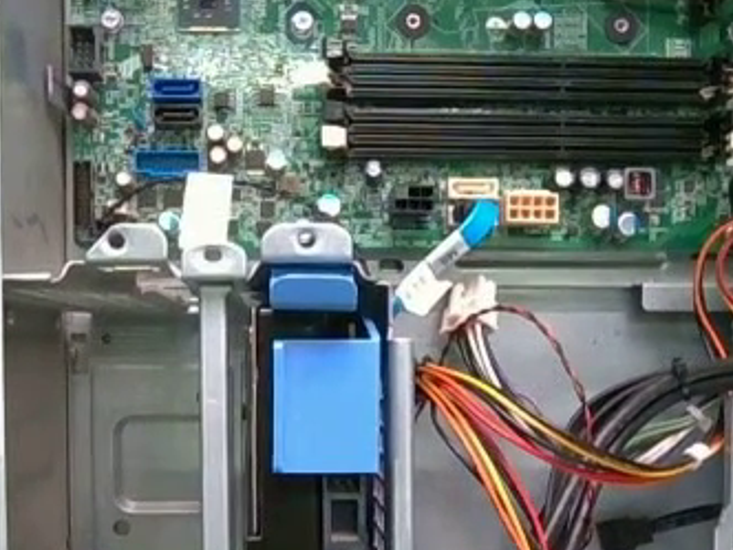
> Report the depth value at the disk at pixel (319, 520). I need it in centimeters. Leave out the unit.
17.0
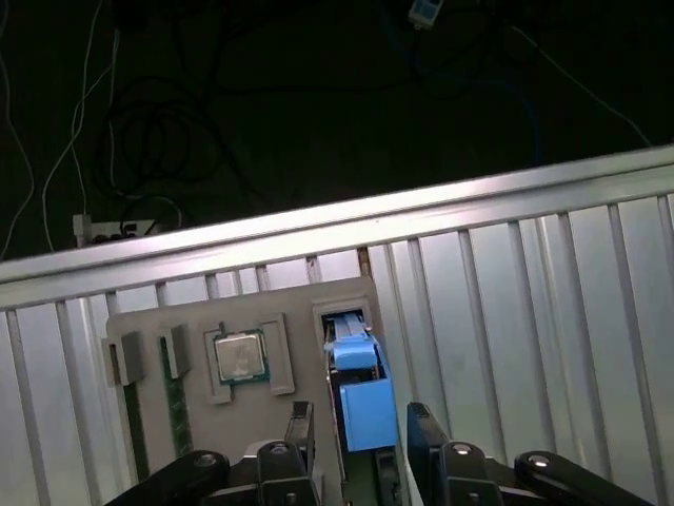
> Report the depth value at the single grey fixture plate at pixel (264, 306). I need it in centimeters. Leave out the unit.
31.3
